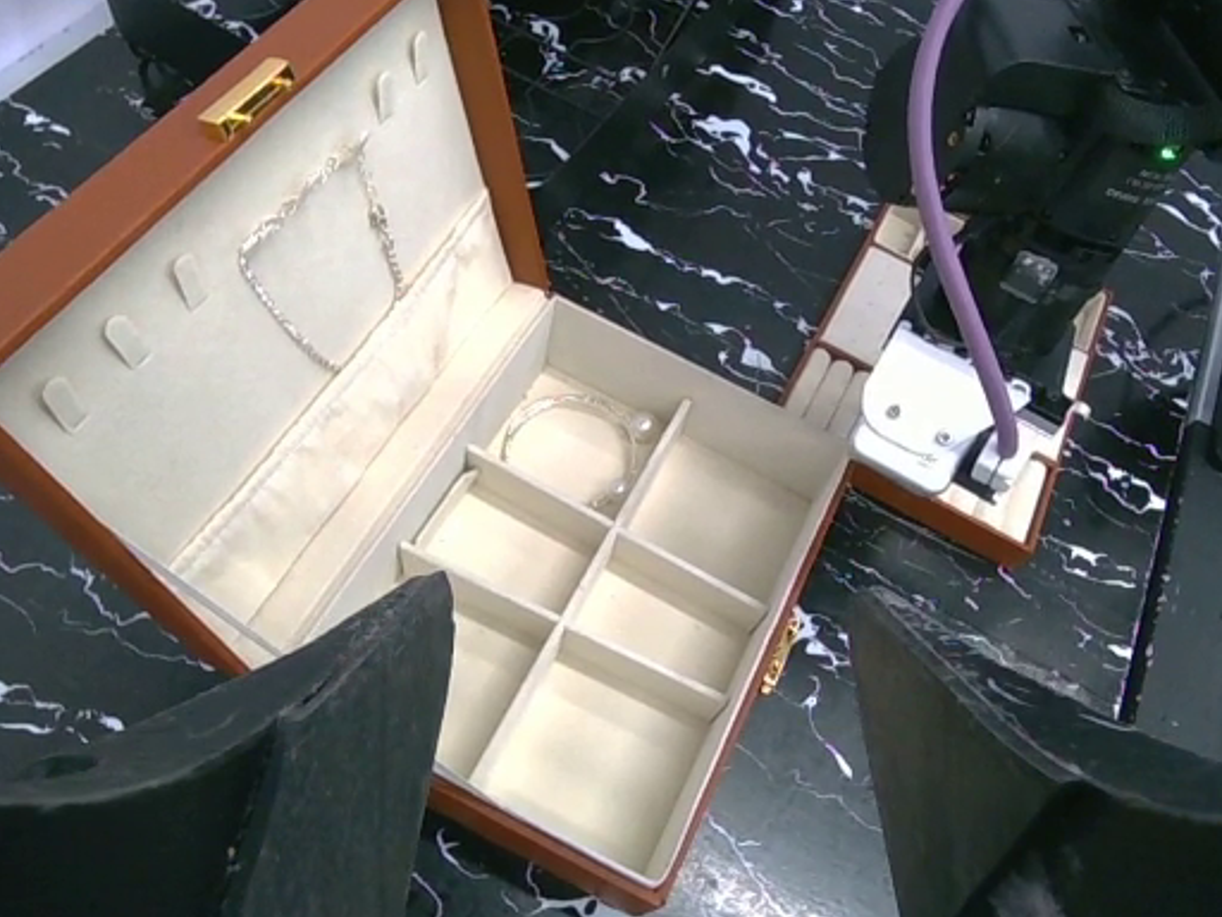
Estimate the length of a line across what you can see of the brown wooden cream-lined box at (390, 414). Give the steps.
True size ≈ 29.1 cm
Endpoints: (155, 127), (708, 801)
Size in pixels = √((708 - 155)² + (801 - 127)²) = 872 px
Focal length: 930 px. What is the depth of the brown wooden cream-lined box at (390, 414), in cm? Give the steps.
Distance from the camera = focal length × true size / size in pixels = 930 × 29.1 / 872 = 31.0 cm
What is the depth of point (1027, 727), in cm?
9.0
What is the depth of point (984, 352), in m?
0.30
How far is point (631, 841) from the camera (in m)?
0.40
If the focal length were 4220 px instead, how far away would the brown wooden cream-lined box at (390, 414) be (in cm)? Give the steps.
Distance from the camera = focal length × true size / size in pixels = 4220 × 29.1 / 872 = 140.8 cm
